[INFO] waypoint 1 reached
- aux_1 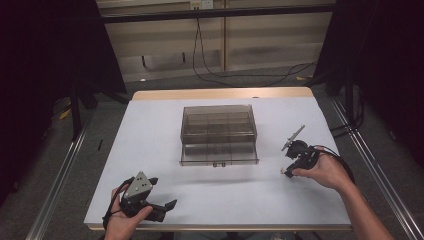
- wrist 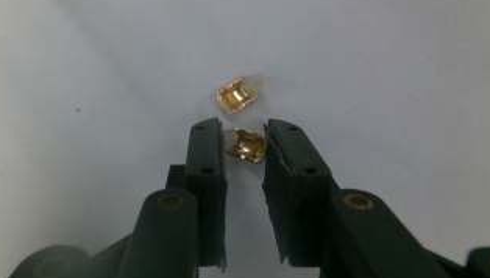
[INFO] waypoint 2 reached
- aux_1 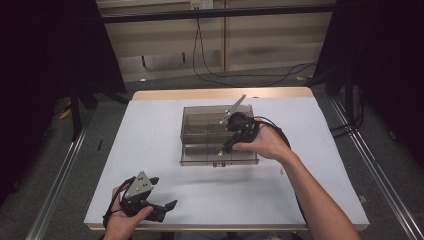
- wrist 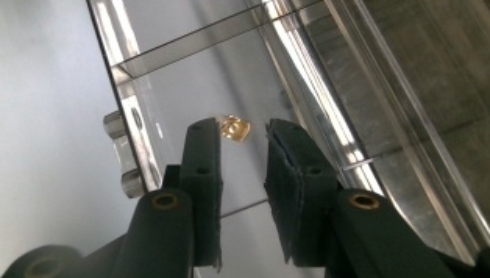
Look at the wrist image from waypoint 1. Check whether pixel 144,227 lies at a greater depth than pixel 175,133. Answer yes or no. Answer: No
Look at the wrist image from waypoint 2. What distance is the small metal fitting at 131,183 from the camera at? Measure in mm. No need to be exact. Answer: 127 millimetres
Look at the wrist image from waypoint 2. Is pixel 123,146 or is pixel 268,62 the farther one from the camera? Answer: Pixel 268,62
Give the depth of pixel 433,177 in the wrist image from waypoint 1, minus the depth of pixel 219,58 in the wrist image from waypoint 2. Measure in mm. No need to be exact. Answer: -101 millimetres
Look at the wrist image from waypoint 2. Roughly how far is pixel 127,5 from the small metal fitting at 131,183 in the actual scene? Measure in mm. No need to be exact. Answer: 158 millimetres
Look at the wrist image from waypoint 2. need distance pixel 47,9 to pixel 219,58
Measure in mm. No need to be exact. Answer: 135 millimetres
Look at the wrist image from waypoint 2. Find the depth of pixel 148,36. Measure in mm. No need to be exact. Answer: 226 millimetres
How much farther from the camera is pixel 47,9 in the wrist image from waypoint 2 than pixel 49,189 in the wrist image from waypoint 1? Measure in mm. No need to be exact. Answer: 112 millimetres
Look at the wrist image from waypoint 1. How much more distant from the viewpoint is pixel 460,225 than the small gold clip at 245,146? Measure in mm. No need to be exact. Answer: 28 millimetres
